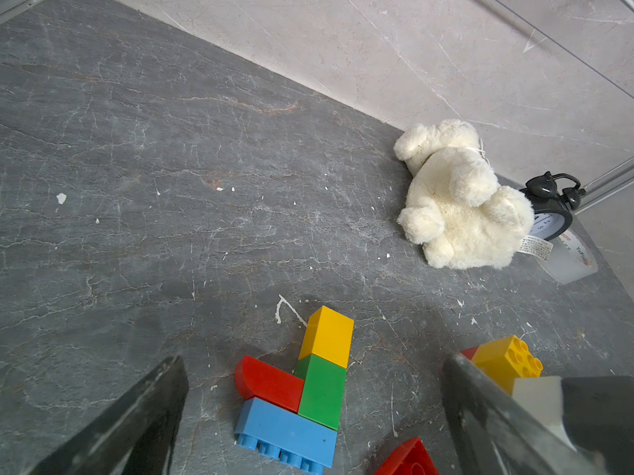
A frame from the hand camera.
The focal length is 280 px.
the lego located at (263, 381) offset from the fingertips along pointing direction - 2.3 in
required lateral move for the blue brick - Left
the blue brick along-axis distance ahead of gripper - 1.4 in
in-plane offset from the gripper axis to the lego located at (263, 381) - 1.4 in to the left; 3.6 in down
